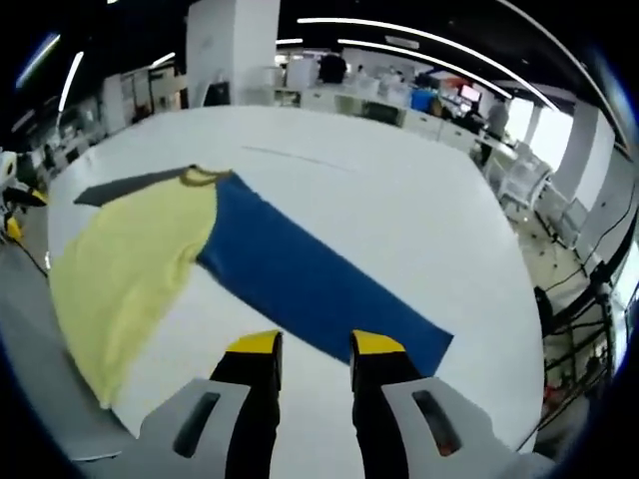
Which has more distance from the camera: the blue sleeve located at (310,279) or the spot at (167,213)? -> The spot at (167,213).
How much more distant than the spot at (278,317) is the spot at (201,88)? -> 0.989 meters.
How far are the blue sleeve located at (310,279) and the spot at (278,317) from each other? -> 0.059 meters.
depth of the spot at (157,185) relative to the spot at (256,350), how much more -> 0.291 meters.
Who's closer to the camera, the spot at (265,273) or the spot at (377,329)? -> The spot at (377,329).
